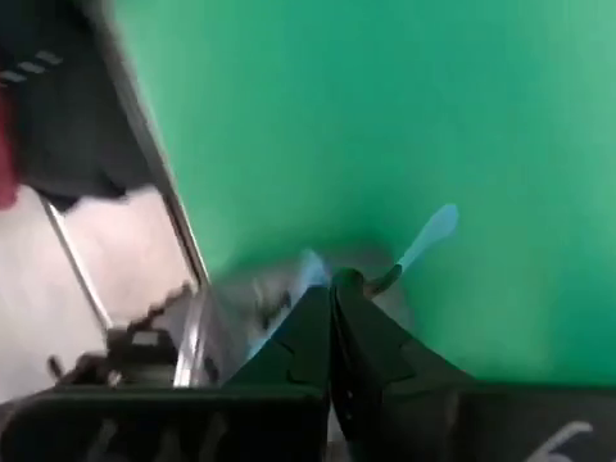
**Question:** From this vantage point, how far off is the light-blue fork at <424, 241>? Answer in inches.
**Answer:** That's 13.1 inches.

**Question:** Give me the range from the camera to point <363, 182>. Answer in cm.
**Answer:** 33.2 centimetres from the camera.

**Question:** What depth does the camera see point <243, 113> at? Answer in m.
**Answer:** Close to 0.348 metres.

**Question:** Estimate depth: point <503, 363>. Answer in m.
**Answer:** Its depth is about 0.349 metres.

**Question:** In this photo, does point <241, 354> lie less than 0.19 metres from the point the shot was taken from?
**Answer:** No.

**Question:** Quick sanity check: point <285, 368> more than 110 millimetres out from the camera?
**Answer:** No.

